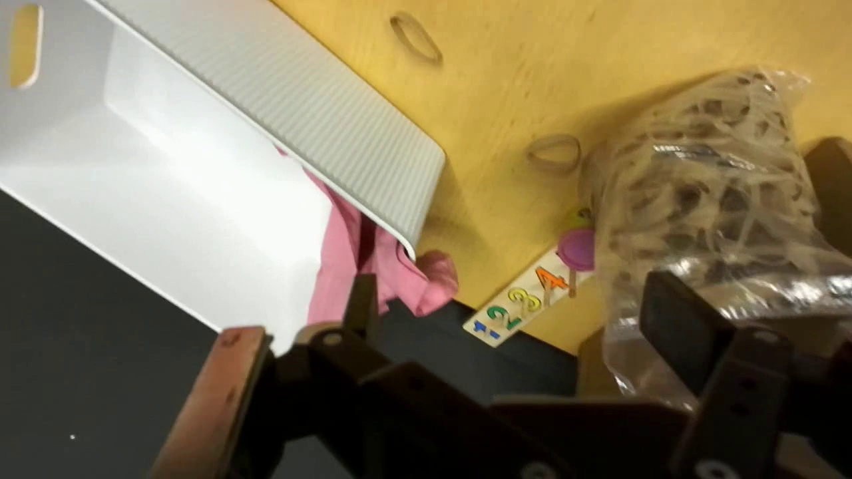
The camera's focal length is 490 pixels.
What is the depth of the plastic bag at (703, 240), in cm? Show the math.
Physical size ≈ 14.4 cm
Edge pixels: (596, 268), (817, 212)
Size in the image = √((817 − 596)² + (268 − 212)²) = 228 px
Distance from the camera = focal length × physical size ÷ size in the image = 490 × 14.4 ÷ 228 = 30.9 cm
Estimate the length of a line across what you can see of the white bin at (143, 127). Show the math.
Physical size ≈ 31.5 cm
Edge pixels: (129, 273), (295, 24)
Size in the image = √((295 − 129)² + (273 − 24)²) = 299 px
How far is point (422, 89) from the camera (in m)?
0.475
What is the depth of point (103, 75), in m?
0.565
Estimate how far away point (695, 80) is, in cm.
39.8
